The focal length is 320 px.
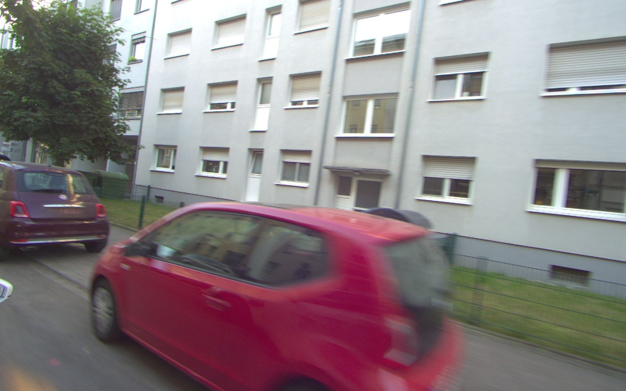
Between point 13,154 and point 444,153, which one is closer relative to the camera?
point 444,153

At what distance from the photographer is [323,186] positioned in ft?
37.0

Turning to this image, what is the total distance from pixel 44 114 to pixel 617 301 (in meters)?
16.5

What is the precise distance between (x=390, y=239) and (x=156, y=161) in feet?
57.5

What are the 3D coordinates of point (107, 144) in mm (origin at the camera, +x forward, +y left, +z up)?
(12290, 7918, 2194)

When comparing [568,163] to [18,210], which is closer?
[18,210]

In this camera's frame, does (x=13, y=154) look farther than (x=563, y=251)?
Yes

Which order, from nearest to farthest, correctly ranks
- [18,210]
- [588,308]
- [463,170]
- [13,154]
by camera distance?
[18,210] → [588,308] → [463,170] → [13,154]

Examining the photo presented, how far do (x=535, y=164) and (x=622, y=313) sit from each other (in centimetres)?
388

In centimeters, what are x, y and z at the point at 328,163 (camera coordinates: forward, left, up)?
(1124, -50, 138)

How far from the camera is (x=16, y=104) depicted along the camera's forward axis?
10725 millimetres

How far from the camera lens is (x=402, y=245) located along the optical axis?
1.99 meters

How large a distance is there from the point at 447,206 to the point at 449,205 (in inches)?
2.7

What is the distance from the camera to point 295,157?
481 inches

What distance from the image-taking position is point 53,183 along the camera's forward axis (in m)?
5.57

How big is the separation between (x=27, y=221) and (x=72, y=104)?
319 inches

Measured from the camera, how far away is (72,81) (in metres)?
12.2

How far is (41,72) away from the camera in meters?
10.5

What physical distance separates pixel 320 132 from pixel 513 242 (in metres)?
6.80

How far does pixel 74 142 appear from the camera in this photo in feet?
37.7

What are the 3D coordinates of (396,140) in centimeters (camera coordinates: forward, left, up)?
(1002, -255, 191)

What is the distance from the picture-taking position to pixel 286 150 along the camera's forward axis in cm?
1231

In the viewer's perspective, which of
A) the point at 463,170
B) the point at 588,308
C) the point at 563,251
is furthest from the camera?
the point at 463,170
